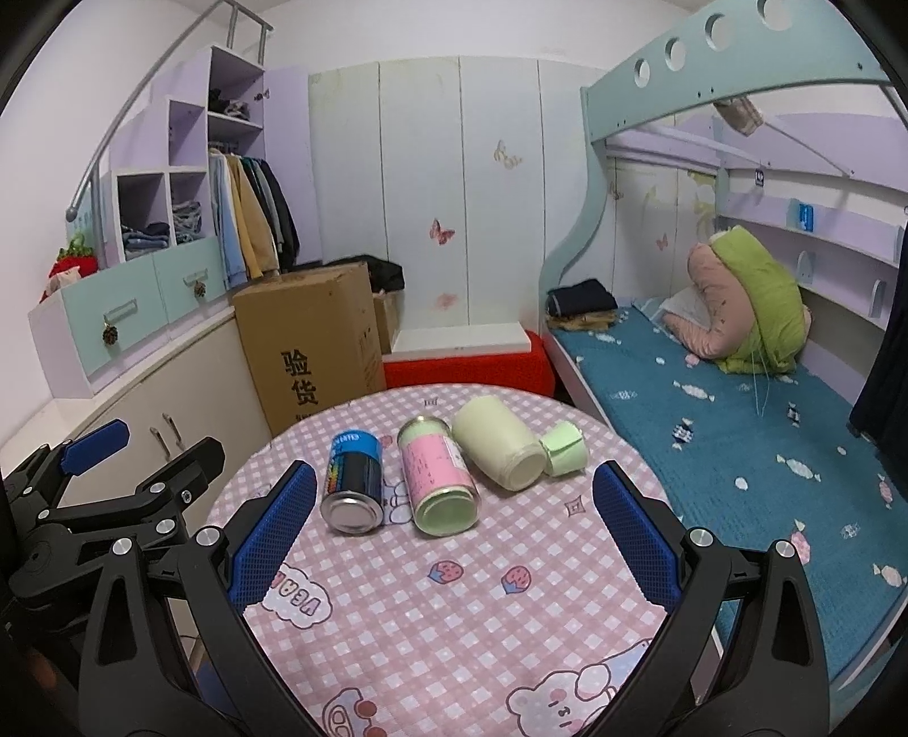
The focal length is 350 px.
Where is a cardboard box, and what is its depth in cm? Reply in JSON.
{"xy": [386, 303], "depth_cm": 151.1}
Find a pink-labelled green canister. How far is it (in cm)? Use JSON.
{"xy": [442, 492], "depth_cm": 30.4}
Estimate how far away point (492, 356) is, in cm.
152.0
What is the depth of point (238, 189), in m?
1.066
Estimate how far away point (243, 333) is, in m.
1.086
